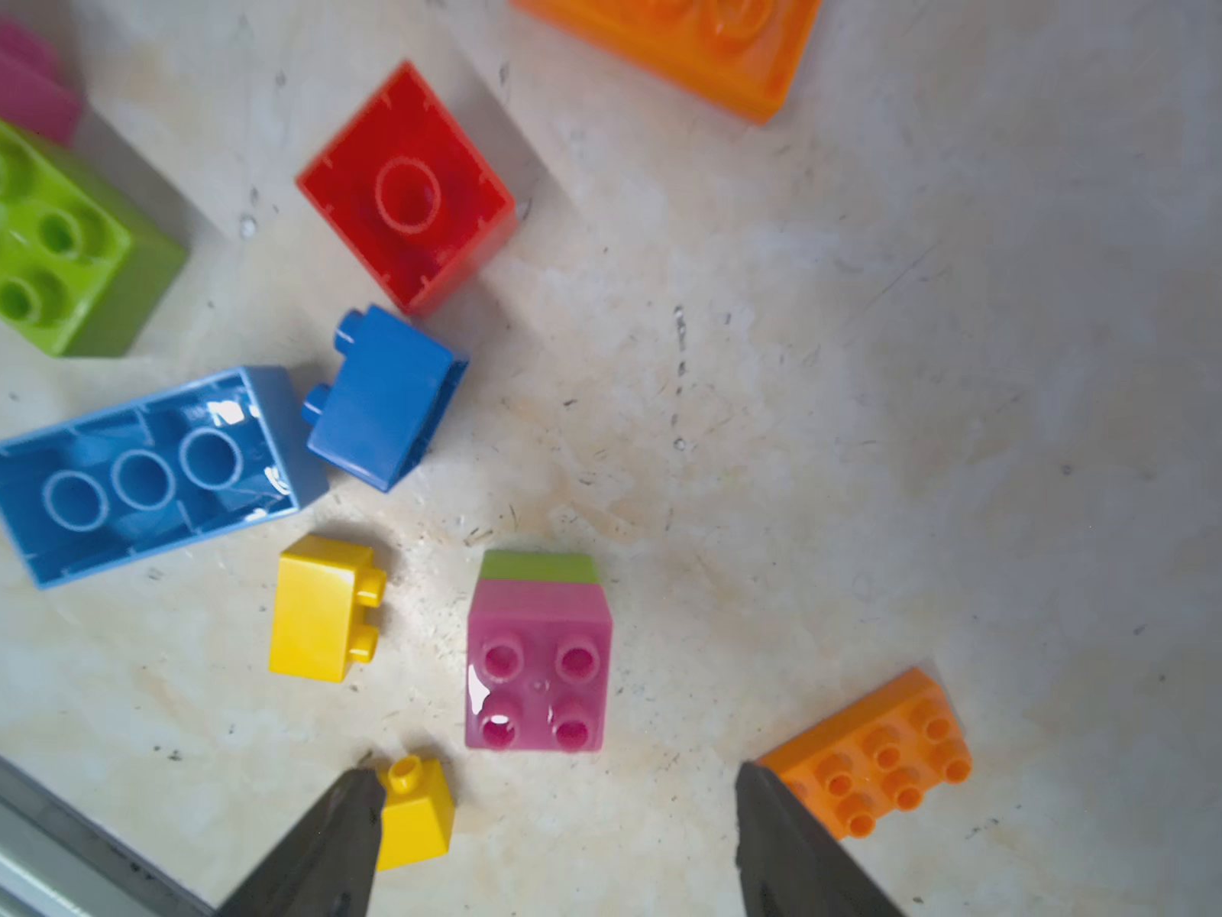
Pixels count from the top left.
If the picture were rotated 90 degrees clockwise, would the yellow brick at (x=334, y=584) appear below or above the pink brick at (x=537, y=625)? Above
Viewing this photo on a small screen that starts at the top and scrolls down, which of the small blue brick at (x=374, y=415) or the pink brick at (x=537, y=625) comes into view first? The small blue brick
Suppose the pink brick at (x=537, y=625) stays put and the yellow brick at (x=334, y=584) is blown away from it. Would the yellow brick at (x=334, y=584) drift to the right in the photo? No
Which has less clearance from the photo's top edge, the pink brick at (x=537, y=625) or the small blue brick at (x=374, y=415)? The small blue brick
